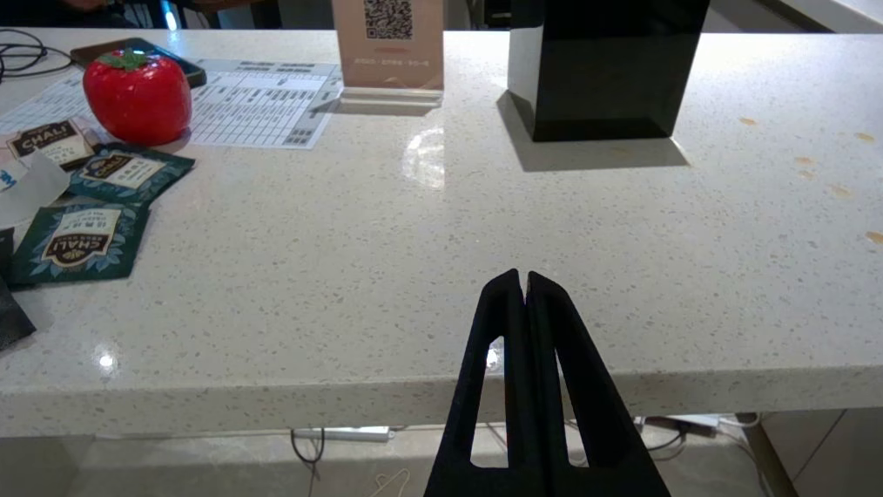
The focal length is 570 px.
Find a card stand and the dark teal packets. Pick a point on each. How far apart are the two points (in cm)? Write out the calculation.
Card stand: pixel (388, 44), depth ≈ 55.3 cm
Dark teal packets: pixel (81, 244), depth ≈ 37.8 cm
Gap in the image plane ≈ 28.6 cm
Depth gap = 55.3 - 37.8 = 17.5 cm
Straight-line distance = √(gap in the image plane² + depth gap²) = √(28.6² + 17.5²) = 33.5 cm
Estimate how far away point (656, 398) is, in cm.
32.5
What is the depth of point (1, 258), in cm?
37.6
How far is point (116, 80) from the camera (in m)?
0.453
